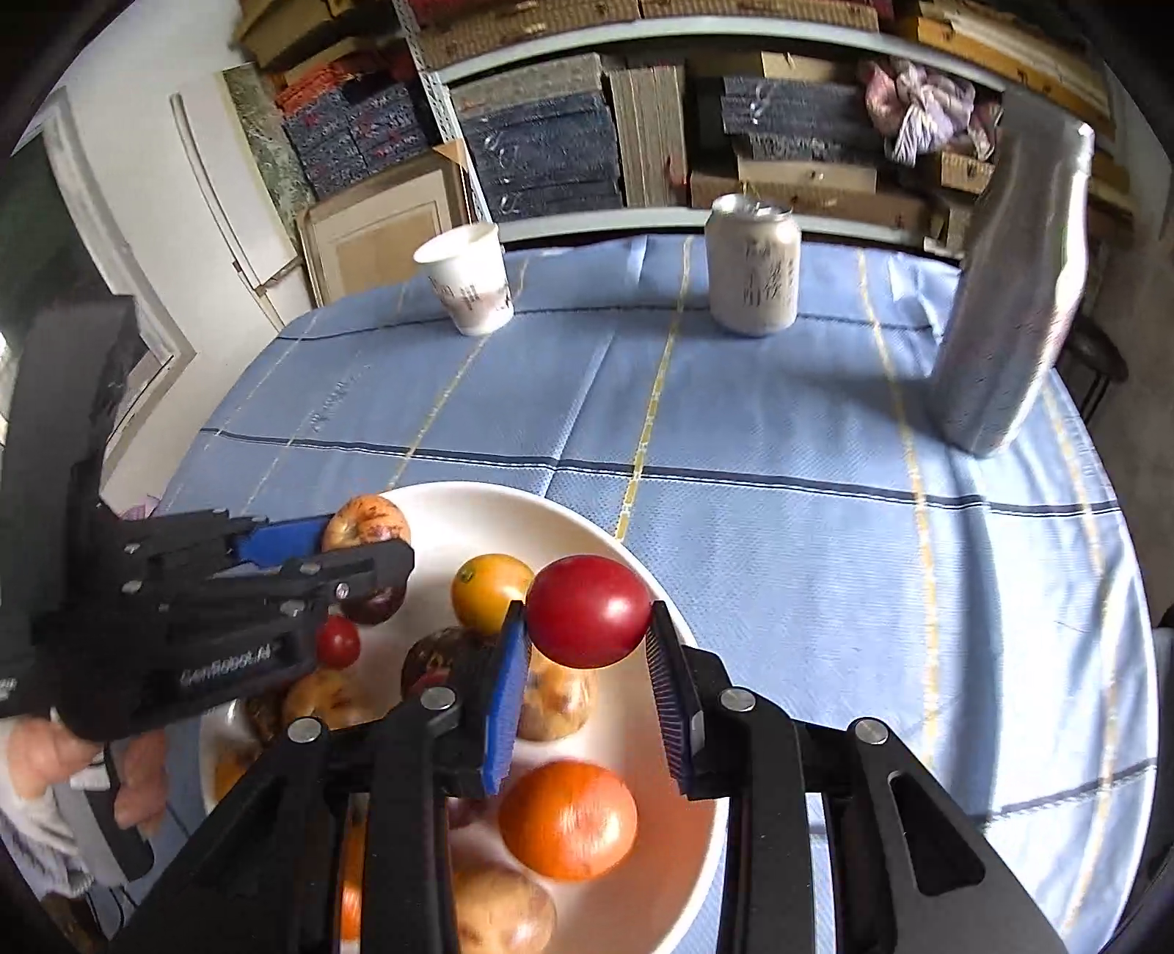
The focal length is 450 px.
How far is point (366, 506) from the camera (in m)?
0.166
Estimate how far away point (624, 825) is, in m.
0.116
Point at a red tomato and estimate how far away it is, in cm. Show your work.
Pixel: (588, 610)
Opposite edges: (525, 611), (651, 611)
Apparent size = 651 − 525 = 126 px
True size ≈ 3.1 cm
Depth = focal length × true size ÷ apparent size = 450 × 3.1 ÷ 126 = 11.1 cm
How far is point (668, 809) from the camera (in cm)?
12.7
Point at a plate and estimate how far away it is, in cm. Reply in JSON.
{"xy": [658, 866], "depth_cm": 11.4}
